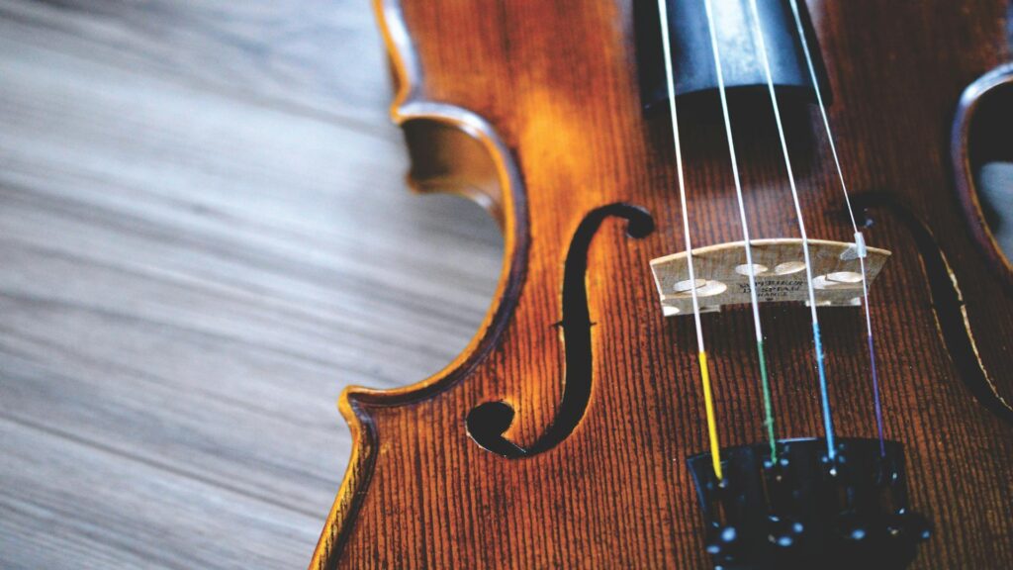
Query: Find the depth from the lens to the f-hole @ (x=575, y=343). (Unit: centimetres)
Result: Approx. 20.2 centimetres
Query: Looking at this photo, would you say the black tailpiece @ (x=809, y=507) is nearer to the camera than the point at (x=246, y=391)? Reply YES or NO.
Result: YES
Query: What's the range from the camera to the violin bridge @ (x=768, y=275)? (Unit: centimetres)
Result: Approx. 19.4 centimetres
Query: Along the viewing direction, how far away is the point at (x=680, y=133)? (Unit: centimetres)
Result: Approx. 22.3 centimetres
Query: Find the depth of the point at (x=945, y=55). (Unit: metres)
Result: Approx. 0.237 metres
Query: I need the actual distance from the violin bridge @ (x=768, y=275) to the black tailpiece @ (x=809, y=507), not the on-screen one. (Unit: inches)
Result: Approx. 1.7 inches
